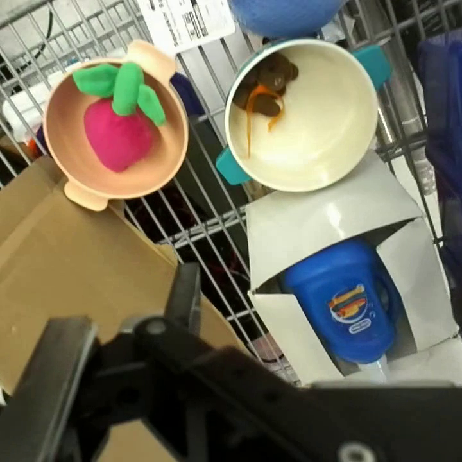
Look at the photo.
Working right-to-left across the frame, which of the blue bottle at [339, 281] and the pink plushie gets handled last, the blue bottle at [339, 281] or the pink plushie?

The pink plushie

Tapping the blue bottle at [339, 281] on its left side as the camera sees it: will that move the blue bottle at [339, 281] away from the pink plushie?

Yes

